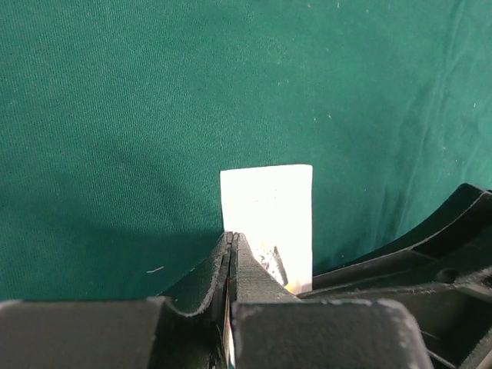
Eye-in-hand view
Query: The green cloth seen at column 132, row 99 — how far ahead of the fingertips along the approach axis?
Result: 2.7 centimeters
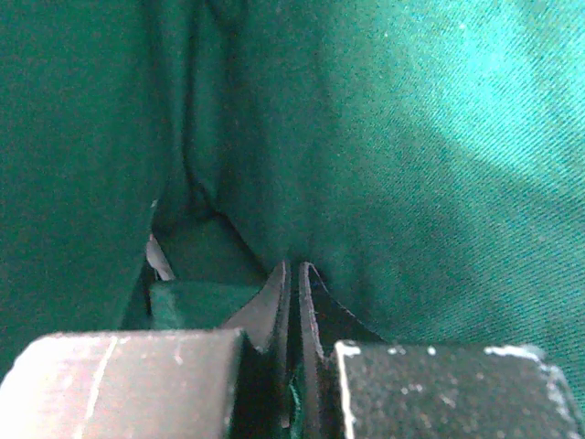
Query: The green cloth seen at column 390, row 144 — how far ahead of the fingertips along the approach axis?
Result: 1.0 centimeters
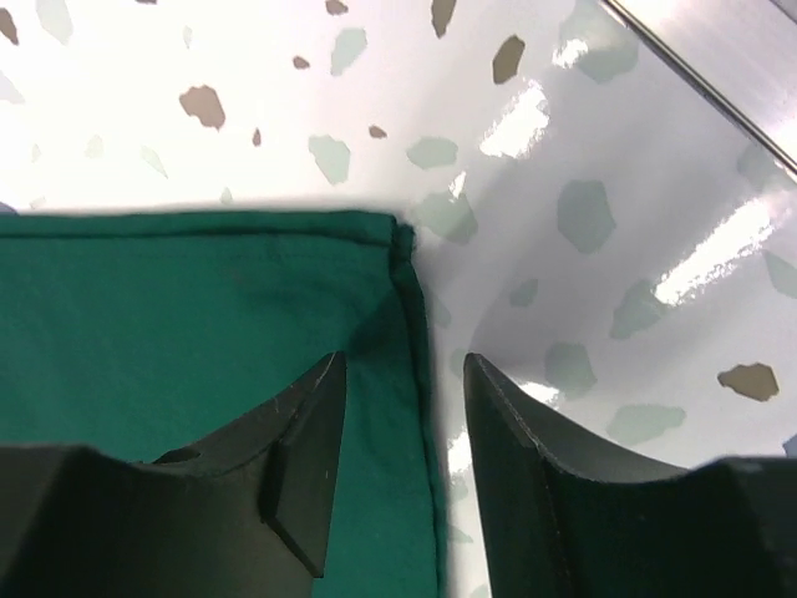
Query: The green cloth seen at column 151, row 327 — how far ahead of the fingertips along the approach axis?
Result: 3.3 centimeters
